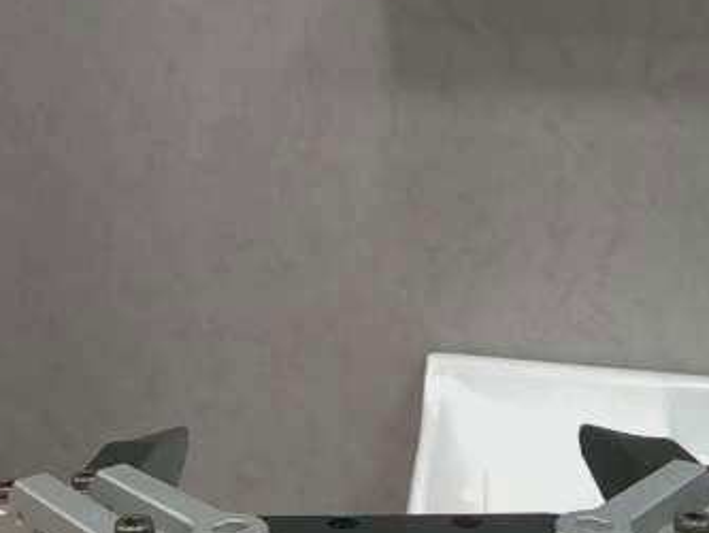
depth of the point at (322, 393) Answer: 31.4 in
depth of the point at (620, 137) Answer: 28.0 in
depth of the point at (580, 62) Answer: 27.6 in
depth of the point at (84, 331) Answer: 31.9 in
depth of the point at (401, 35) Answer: 28.0 in
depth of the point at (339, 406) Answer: 31.4 in
